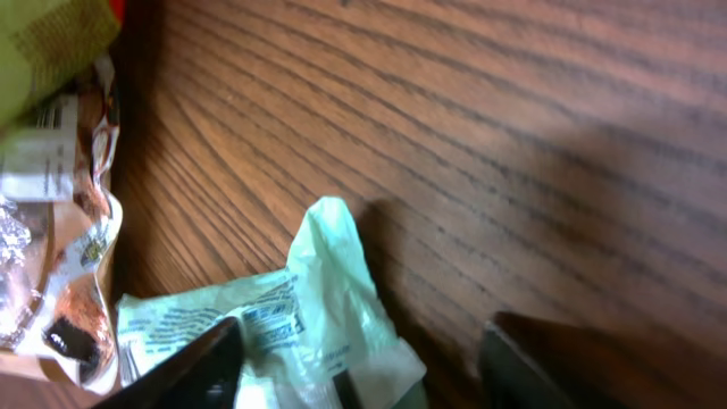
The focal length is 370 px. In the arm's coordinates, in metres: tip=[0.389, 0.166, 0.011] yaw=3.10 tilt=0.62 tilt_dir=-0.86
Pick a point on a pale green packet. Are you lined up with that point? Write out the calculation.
Pale green packet: at (307, 307)
Going straight down, the gripper lands at: (359, 338)
Error right in the image ≈ -0.011 m
Error up in the image ≈ 0.009 m
Image right, in the arm's axes = (cos(yaw), sin(yaw)) = (cos(3.10), sin(3.10)) = (-0.999, 0.042)
Image up, in the arm's axes = (-sin(yaw), cos(yaw)) = (-0.042, -0.999)
Move = error right * image right + error up * image up = -0.011 * (-0.999, 0.042) + 0.009 * (-0.042, -0.999) = (0.011, -0.009) m
Target = tip + move = (0.389, 0.166) + (0.011, -0.009) = (0.400, 0.157) m
Length of the move = sqrt(0.011^2 + (-0.009)^2) = 0.014 m
Lined up (within 0.02 m)? 0.014 < 0.02, so yes
